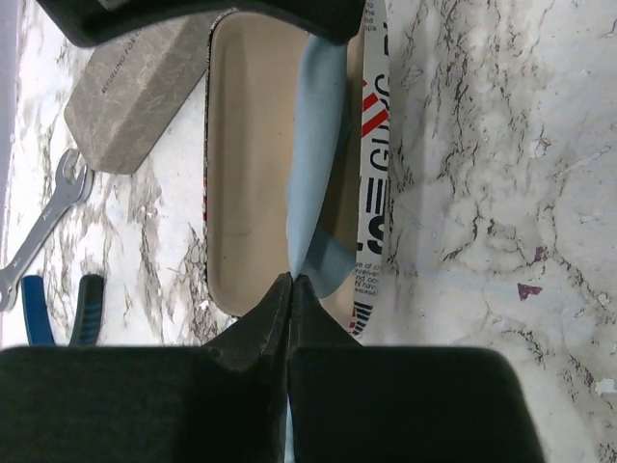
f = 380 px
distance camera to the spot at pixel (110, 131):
26.0 cm
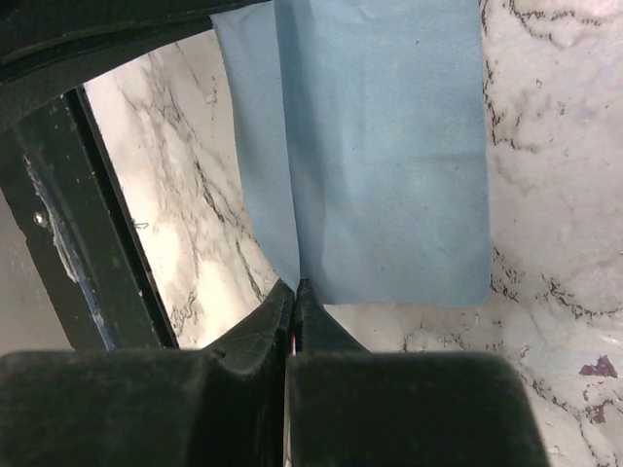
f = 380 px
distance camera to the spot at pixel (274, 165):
14.7 cm
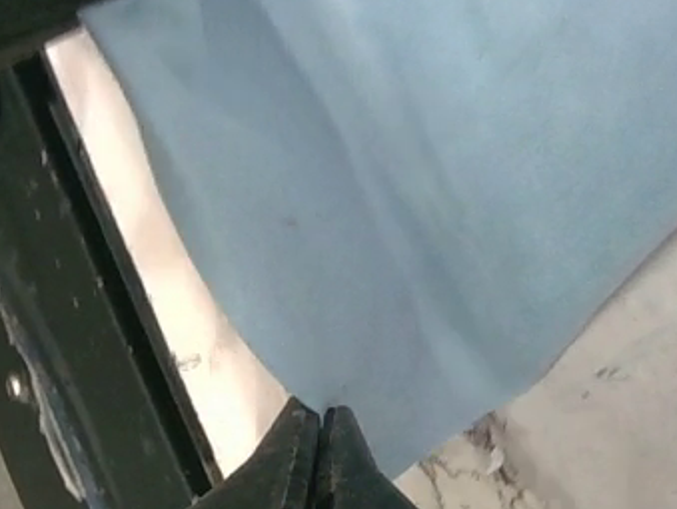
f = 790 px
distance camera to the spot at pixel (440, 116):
15.5 cm
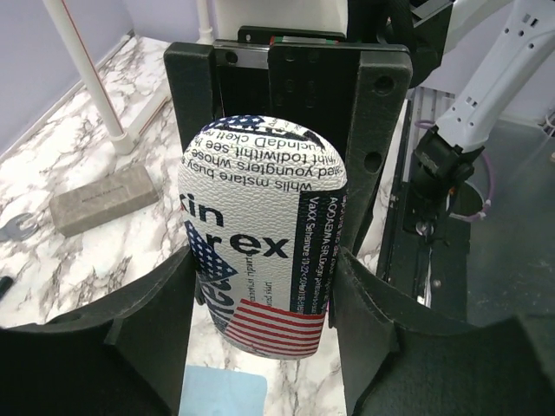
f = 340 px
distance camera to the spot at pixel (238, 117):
11.3 cm
